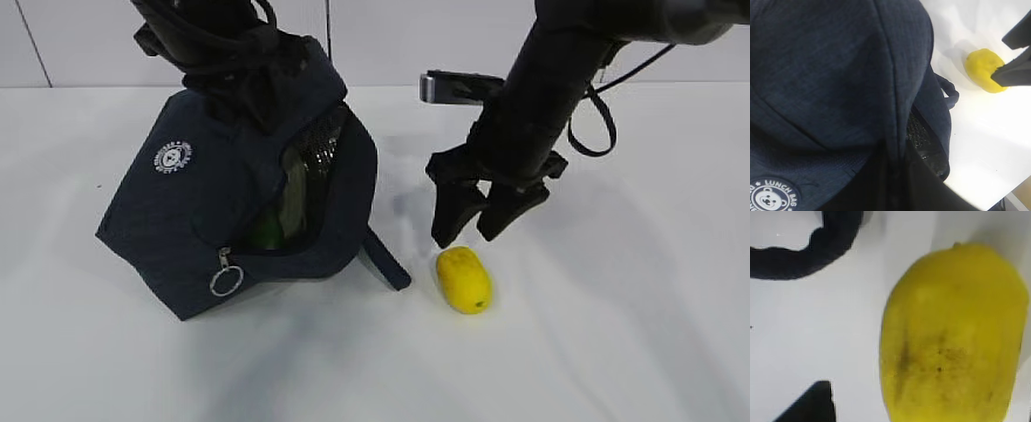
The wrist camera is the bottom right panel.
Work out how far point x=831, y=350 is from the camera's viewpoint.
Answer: Point x=831, y=350 sits about 213 millimeters away.
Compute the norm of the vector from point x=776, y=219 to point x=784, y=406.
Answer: About 95 millimeters, straight-line.
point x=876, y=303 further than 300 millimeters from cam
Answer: No.
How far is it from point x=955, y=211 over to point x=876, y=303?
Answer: About 53 millimeters.
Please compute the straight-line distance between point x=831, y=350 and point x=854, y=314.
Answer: Around 23 millimeters, point to point.
